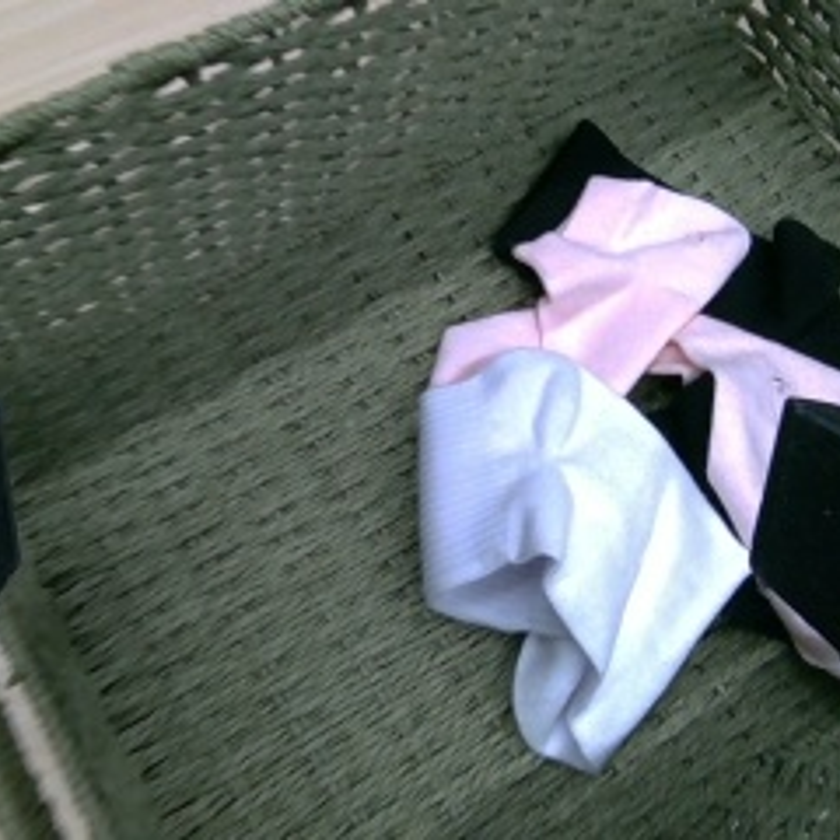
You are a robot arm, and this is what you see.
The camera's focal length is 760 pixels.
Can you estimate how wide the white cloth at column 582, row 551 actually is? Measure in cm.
about 9.2 centimetres

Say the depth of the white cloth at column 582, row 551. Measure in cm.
about 22.8 centimetres

